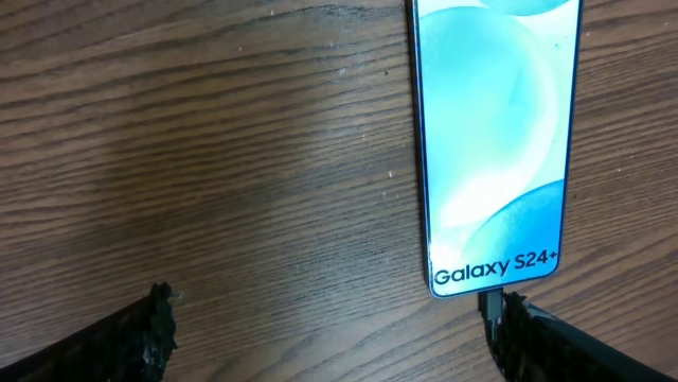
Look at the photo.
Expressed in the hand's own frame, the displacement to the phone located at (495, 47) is 68 mm right, 63 mm up and 91 mm forward.
